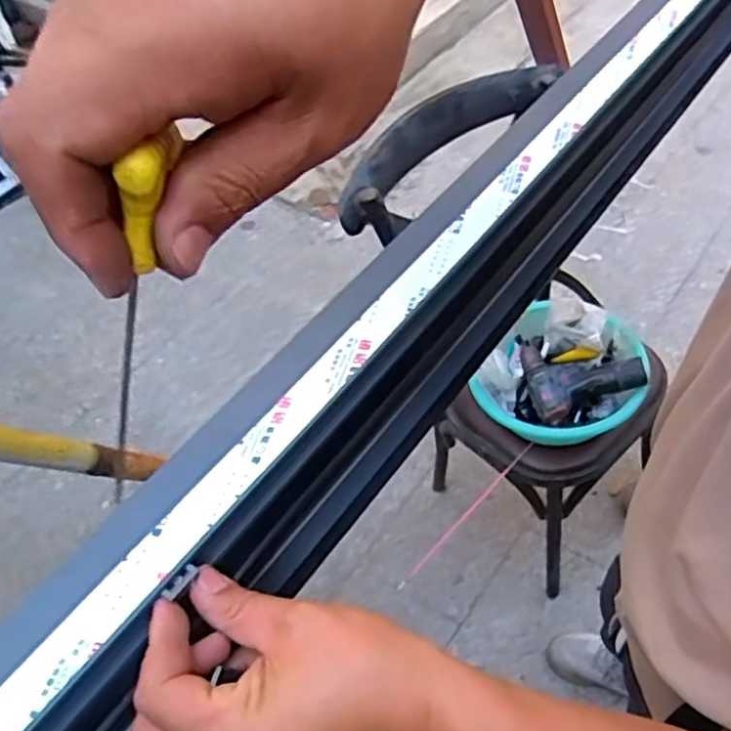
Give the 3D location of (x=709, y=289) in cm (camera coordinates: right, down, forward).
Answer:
(101.3, -23.0, 186.6)

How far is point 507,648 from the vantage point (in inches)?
52.27

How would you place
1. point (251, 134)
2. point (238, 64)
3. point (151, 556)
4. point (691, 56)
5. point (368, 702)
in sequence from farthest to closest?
point (691, 56) > point (151, 556) > point (368, 702) > point (251, 134) > point (238, 64)

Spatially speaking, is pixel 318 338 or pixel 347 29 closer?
pixel 347 29

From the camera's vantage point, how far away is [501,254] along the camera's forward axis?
1.617 feet

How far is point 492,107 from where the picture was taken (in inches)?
45.53

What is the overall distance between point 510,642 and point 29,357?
5.093 feet

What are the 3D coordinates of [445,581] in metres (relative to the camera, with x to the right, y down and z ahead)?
(0.179, 0.489, 1.451)

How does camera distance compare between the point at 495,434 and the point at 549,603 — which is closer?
the point at 495,434

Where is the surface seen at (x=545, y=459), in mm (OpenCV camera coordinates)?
(321, 166, 1141)

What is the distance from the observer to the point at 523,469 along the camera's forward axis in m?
1.14

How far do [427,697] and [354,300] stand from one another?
0.801ft

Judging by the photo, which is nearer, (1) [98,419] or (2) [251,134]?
(2) [251,134]

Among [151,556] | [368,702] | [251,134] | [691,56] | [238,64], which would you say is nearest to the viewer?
[238,64]

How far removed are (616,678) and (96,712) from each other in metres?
1.12

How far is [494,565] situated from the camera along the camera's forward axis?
1454 millimetres

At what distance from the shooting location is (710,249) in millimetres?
2001

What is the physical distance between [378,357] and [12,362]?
198.6cm

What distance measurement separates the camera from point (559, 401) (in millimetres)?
1093

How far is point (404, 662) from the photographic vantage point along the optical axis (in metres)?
0.30

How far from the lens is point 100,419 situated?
1.96 metres

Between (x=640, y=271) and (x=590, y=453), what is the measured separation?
103.1 cm

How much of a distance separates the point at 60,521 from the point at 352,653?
5.329 ft
